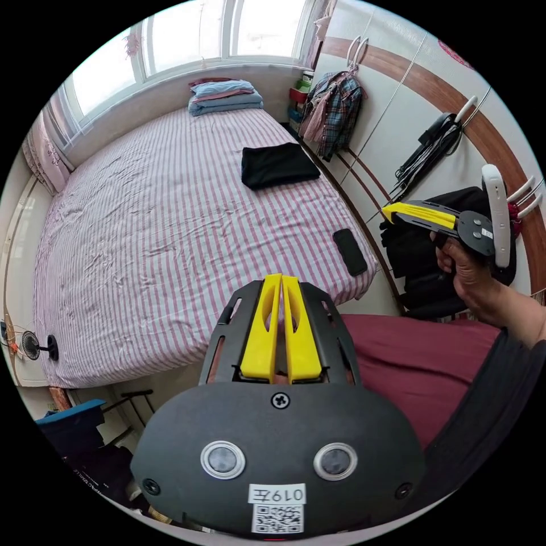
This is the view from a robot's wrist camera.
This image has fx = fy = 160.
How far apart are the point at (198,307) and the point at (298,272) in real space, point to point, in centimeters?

About 37.6 cm.

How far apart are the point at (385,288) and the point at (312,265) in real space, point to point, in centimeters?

About 112.8 cm.

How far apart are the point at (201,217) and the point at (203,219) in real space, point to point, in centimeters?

About 1.7 cm.

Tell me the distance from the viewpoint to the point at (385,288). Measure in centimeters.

About 128.1 cm.

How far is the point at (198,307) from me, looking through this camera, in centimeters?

About 50.9 cm.

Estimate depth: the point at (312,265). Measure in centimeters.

About 58.7 cm.

